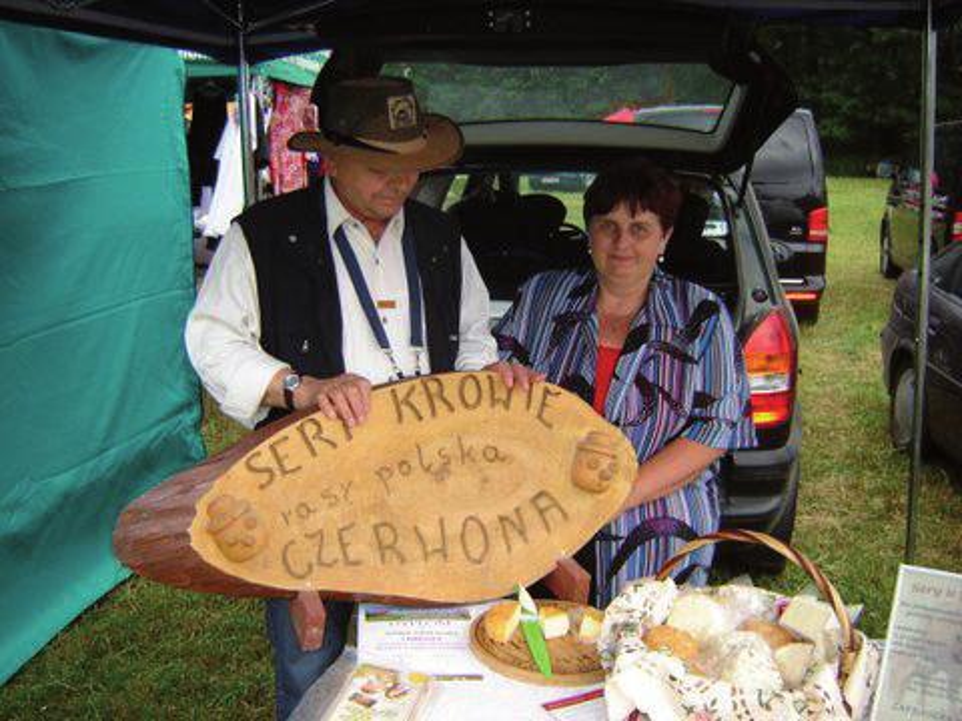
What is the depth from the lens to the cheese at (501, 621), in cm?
149.2
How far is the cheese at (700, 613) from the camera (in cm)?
128.2
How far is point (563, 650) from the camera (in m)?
1.43
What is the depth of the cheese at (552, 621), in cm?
151.1
